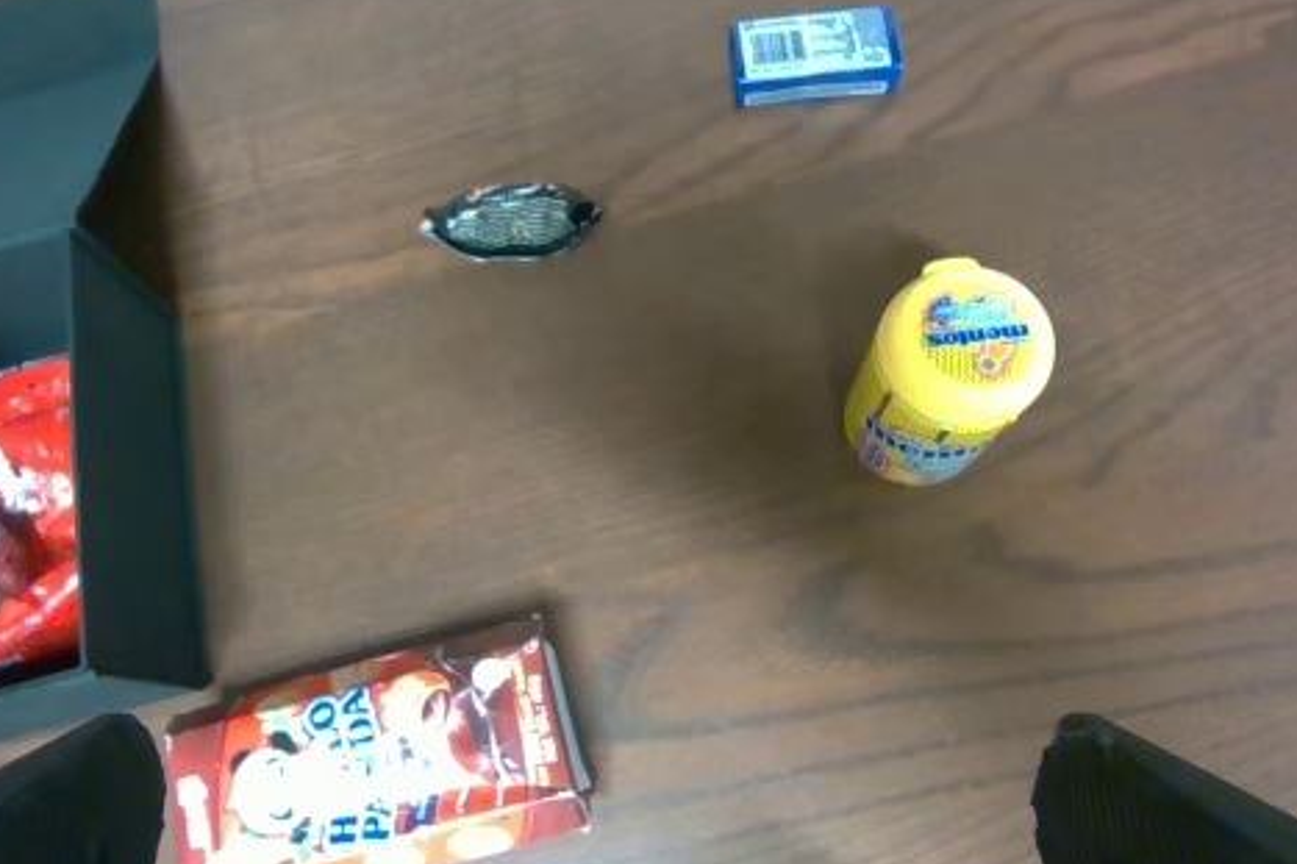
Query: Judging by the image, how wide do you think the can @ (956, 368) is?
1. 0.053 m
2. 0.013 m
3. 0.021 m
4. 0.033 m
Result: 1
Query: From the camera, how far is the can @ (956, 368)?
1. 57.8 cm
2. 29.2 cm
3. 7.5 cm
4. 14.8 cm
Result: 2
